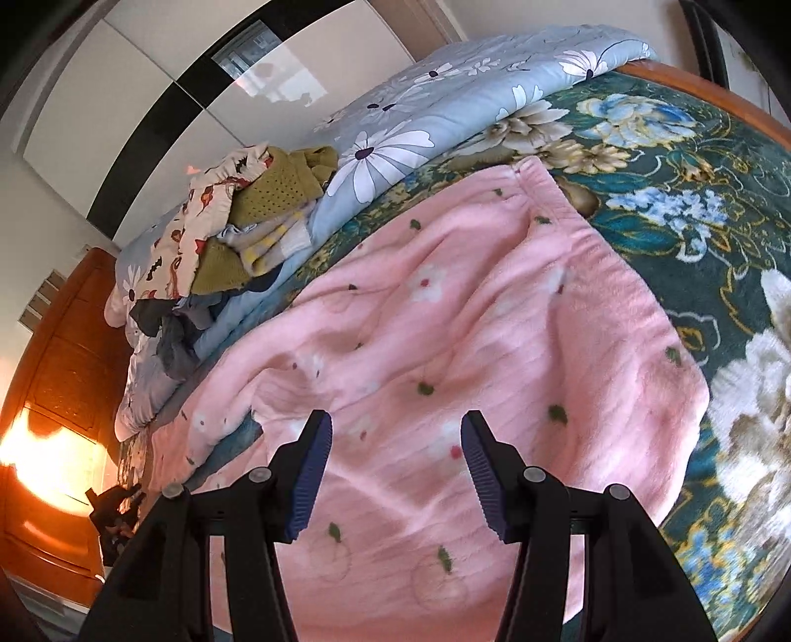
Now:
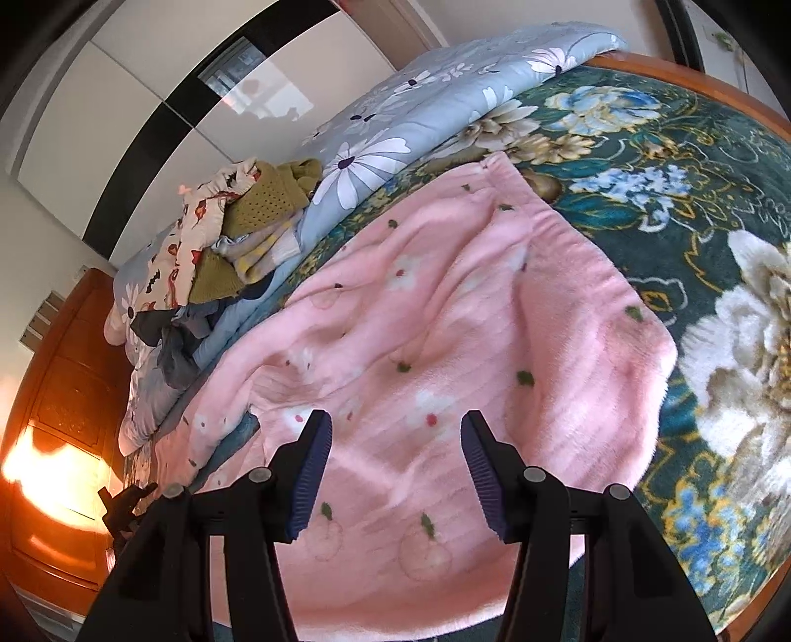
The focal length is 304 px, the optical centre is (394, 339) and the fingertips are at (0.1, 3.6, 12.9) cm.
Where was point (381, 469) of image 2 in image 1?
[398, 500]
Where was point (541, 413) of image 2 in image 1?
[575, 458]
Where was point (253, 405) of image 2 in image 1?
[257, 412]
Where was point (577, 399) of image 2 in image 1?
[613, 446]
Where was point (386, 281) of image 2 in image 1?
[409, 291]
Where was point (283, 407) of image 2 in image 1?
[289, 418]
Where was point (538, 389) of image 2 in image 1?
[573, 430]
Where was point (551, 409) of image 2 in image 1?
[587, 456]
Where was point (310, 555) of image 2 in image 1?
[316, 575]
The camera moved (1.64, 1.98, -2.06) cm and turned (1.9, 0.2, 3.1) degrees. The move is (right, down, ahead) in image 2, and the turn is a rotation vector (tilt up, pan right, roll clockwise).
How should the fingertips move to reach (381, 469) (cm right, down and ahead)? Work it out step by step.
In image 1: (398, 500)
Lens distortion: too large to triangulate
Depth by eye: about 19.2 cm
Right of the camera: about -0.9 cm
Down from the camera: about 8.9 cm
From the fingertips = (right, down, depth) - fingertips = (-0.9, 8.9, 19.2) - (0.1, 3.6, 12.9) = (-1.0, 5.3, 6.3) cm
Would the fingertips close on that exact spot? no
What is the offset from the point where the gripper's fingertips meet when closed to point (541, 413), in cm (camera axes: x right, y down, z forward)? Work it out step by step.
In image 1: (575, 458)
Lens distortion: too large to triangulate
Depth by eye: about 14.3 cm
Right of the camera: about 7.7 cm
Down from the camera: about 3.9 cm
From the fingertips = (right, down, depth) - fingertips = (7.7, 3.9, 14.3) - (0.1, 3.6, 12.9) = (7.6, 0.3, 1.4) cm
Would the fingertips close on that exact spot? no
